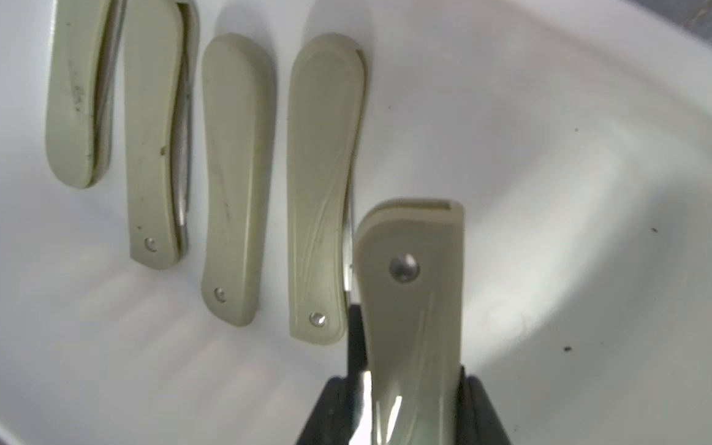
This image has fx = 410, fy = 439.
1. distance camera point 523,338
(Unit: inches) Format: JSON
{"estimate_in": 5.1}
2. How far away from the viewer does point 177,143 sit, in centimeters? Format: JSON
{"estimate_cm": 15.0}
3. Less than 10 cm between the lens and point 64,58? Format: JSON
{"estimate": false}
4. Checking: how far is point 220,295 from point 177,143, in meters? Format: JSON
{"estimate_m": 0.055}
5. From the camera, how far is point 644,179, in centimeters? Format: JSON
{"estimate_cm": 9.6}
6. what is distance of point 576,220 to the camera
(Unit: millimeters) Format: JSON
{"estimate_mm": 108}
